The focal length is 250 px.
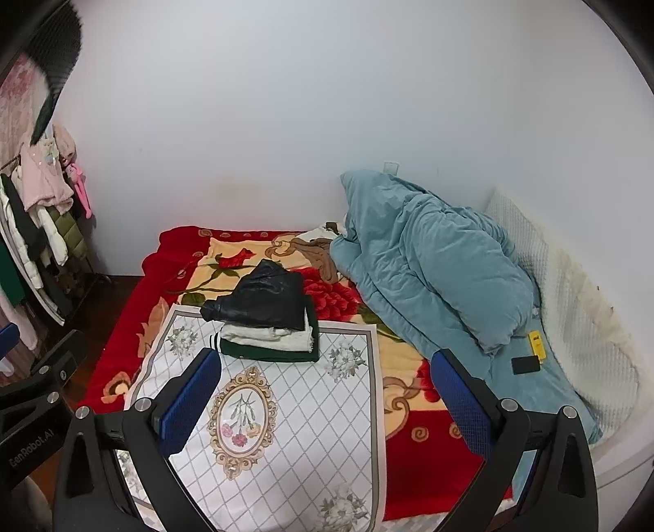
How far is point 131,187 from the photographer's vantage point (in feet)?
3.519

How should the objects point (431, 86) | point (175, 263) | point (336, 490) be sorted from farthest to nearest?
1. point (175, 263)
2. point (431, 86)
3. point (336, 490)

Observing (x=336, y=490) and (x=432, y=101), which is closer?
(x=336, y=490)

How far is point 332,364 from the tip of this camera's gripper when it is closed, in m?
0.870

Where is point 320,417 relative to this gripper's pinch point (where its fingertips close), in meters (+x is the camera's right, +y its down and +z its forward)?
(-0.017, 0.450, 0.649)

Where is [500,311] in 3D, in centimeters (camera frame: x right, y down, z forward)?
(58.0, 11.5, 68.3)

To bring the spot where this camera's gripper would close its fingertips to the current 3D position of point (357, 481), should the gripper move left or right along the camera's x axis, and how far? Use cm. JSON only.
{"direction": "right", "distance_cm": 10.2}

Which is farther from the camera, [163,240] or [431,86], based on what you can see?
[163,240]

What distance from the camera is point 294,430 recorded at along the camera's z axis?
0.733 m

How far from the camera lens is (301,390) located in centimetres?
85.0

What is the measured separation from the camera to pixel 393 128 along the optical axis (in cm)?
103.7

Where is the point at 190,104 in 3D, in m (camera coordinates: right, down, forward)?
(-0.641, -0.815, 0.856)

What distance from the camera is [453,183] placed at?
1234mm

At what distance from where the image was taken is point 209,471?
0.570m

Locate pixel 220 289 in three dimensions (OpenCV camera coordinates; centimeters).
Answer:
(-52.6, 6.5, 118.7)

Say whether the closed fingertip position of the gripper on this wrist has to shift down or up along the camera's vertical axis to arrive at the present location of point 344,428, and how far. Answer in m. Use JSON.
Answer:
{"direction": "down", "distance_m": 0.481}

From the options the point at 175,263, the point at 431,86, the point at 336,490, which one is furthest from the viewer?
the point at 175,263

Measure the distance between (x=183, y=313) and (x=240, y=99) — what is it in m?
1.036

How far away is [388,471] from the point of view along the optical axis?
0.626 m

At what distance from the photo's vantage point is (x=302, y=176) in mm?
1195

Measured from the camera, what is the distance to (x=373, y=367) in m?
0.939

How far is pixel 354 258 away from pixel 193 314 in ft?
2.597

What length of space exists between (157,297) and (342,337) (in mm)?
957

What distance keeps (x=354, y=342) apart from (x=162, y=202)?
1278 millimetres

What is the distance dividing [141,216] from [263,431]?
4.494 ft

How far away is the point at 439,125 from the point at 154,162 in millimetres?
1500

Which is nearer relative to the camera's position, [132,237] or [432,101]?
[432,101]
